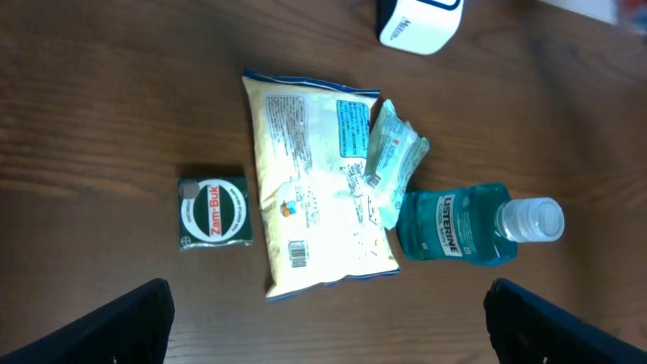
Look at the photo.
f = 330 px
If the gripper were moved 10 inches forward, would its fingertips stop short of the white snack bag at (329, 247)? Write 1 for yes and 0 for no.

0

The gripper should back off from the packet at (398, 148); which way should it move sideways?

left

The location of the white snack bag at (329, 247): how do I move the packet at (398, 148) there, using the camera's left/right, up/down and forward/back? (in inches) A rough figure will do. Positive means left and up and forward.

(+3, -4, -2)

